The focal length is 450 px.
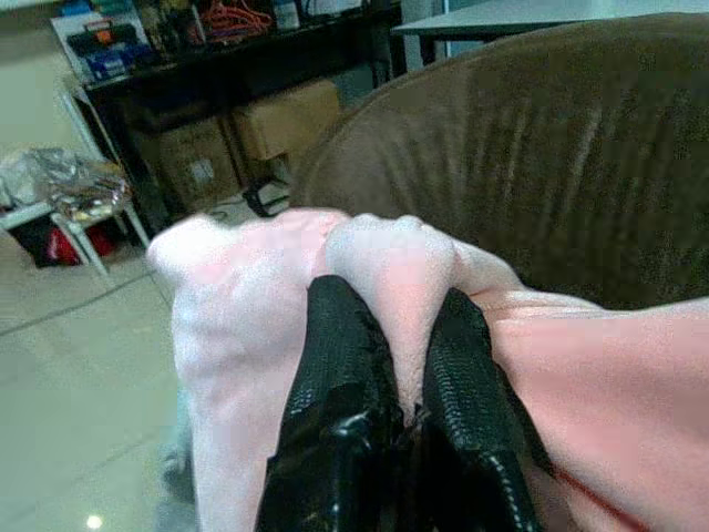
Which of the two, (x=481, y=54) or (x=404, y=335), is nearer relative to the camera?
(x=404, y=335)

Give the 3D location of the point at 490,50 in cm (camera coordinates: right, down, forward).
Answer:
(22.2, -34.2, 72.7)

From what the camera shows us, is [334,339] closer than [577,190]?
Yes

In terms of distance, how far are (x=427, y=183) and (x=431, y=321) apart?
0.710 metres

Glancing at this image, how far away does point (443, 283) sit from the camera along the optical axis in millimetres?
77

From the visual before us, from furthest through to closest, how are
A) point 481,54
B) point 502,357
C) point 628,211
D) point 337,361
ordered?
point 481,54 → point 628,211 → point 502,357 → point 337,361

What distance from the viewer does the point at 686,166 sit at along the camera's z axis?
1.680 ft

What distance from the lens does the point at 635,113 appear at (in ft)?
1.843

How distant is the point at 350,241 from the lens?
0.090m

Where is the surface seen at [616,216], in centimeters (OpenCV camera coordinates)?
(34.1, -5.8, 58.1)

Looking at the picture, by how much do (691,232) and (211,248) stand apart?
0.563 meters

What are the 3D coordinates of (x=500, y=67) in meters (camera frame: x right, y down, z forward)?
(0.229, -0.303, 0.699)

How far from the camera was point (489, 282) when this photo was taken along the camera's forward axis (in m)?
0.104

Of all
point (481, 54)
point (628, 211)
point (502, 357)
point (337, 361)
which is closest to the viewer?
point (337, 361)

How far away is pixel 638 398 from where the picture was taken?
0.243 feet

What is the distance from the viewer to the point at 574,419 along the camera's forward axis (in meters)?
0.078

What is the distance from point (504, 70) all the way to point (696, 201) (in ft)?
1.091

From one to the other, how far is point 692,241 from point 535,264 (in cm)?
21.6

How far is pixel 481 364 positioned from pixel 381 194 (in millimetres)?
717

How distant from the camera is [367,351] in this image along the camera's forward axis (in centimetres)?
6.5

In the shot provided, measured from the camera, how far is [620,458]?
2.88 inches

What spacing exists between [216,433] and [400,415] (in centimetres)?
7.8

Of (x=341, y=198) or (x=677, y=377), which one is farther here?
(x=341, y=198)
